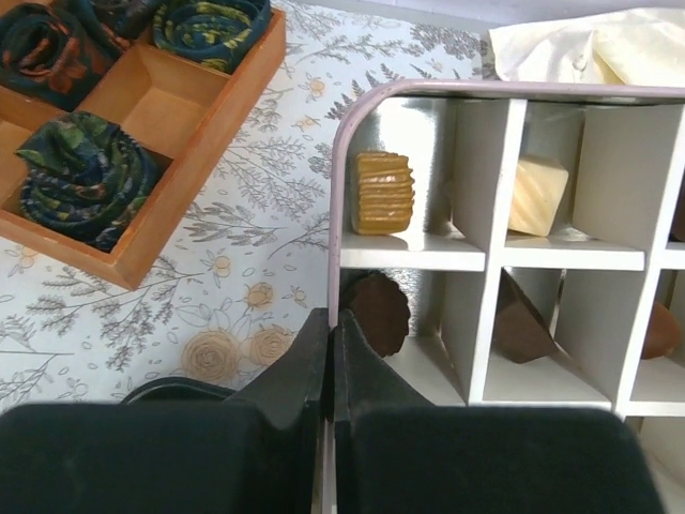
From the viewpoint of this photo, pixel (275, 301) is 33.9 cm away.
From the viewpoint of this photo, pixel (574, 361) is 15.9 cm away.
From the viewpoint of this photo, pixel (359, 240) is 14.0 cm away.
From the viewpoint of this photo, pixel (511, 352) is 15.9 cm away.
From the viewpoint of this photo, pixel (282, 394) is 8.0 cm away.
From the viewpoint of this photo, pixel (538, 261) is 12.8 cm away.
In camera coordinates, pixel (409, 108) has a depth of 16.0 cm.
